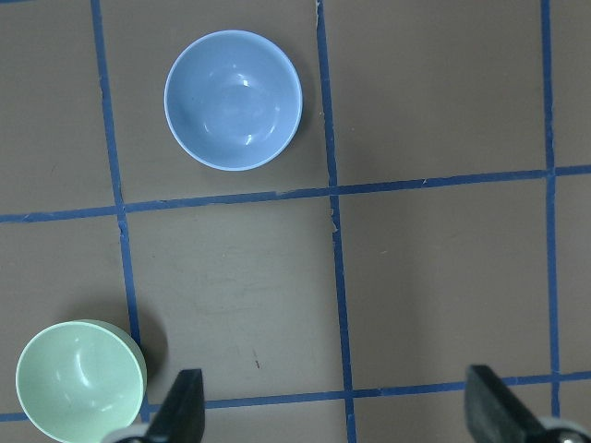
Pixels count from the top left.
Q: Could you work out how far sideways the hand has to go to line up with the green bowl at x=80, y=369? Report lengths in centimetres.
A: left 26.7
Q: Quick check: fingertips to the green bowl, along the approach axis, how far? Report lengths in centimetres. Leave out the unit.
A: 31.9
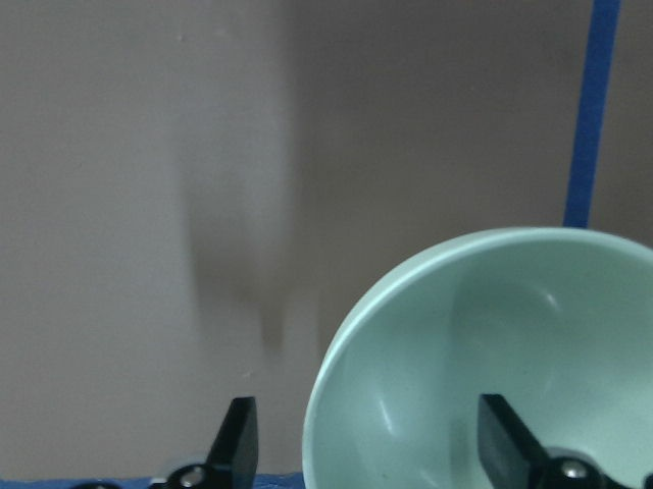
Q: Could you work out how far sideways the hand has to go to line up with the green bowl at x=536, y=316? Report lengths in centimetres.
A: right 6.7
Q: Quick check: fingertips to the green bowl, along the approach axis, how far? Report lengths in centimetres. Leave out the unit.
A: 2.6
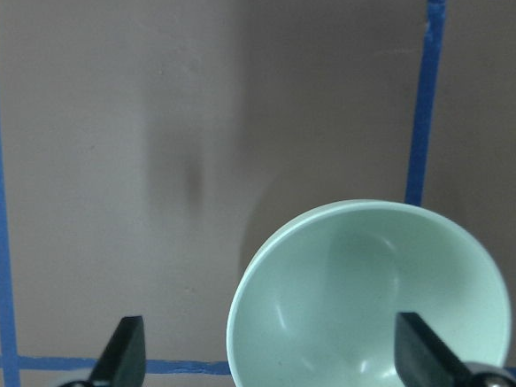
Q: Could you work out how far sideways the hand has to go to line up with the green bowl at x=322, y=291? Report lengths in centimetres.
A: right 3.8
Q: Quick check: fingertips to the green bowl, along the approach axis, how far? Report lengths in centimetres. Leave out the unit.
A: 8.0
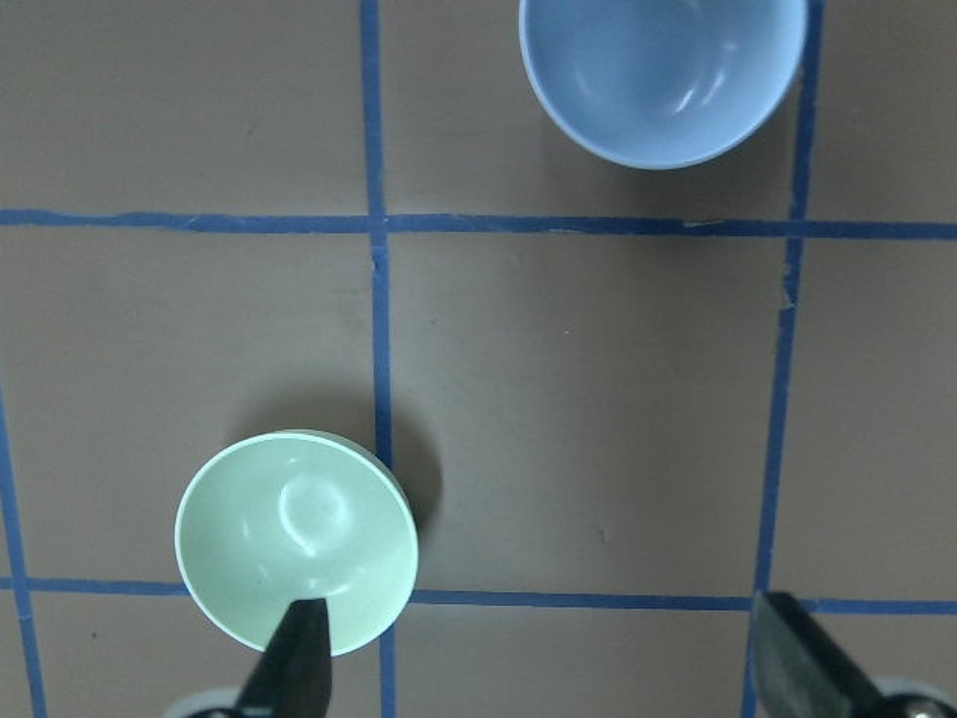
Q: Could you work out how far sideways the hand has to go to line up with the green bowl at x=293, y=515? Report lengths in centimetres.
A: left 13.3
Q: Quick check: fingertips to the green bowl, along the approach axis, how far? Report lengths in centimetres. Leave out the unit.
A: 26.7
